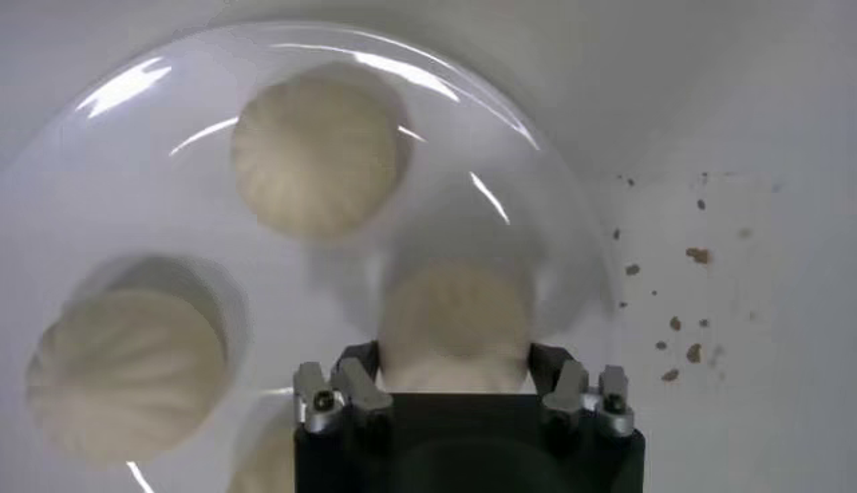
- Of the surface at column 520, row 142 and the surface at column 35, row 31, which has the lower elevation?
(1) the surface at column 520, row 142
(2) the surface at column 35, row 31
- 2
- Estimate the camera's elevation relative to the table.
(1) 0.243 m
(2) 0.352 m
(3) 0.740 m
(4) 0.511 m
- 1
